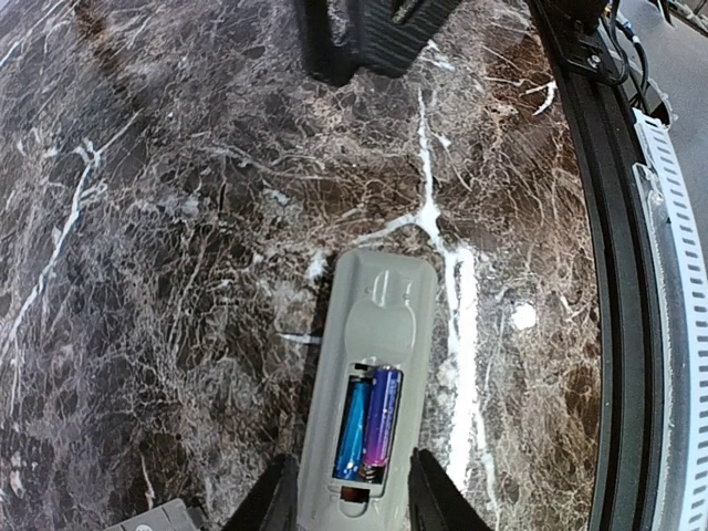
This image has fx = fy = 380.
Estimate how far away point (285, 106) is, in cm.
22.8
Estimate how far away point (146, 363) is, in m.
0.171
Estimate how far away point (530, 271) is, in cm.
19.7
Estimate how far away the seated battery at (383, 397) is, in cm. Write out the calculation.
Real size ≈ 4.7 cm
Opposite edges: (315, 387), (423, 404)
Apparent size = √((423 − 315)² + (404 − 387)²) = 109 px
Distance = focal length × real size ÷ apparent size = 380 × 4.7 ÷ 109 = 16.4 cm
